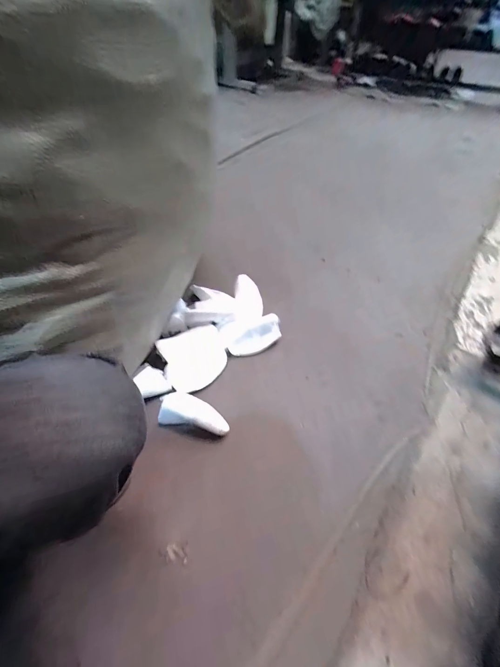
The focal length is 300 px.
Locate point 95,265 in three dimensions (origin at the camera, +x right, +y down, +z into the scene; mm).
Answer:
(-236, -104, 464)

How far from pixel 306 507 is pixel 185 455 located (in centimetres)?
25.5

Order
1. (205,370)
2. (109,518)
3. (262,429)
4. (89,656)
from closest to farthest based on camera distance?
(89,656) < (109,518) < (262,429) < (205,370)

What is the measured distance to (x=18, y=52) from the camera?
30.2cm

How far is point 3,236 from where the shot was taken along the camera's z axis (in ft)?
1.22

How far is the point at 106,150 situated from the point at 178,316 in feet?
1.45

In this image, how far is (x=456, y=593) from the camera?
500mm

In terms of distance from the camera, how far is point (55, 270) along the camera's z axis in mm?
434

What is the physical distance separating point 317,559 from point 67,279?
612 mm

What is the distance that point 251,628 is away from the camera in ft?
1.53

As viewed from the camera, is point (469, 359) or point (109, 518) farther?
point (469, 359)

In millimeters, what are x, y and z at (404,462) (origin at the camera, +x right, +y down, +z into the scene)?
(319, 267, 627)

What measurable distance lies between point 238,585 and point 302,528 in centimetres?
14.1

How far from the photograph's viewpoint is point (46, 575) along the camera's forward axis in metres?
0.47

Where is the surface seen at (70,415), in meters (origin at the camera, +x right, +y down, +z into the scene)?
(-0.125, 0.057, 0.211)

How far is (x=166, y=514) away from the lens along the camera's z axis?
55.7 cm

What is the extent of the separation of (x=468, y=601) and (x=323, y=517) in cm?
24.7

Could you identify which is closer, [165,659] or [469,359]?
[165,659]

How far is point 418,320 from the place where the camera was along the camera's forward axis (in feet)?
2.98

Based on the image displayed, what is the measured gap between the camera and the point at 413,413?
2.295 ft

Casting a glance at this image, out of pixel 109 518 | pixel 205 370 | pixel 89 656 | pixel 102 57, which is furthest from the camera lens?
pixel 205 370

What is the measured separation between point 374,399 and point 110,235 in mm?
649

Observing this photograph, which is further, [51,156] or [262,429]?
[262,429]
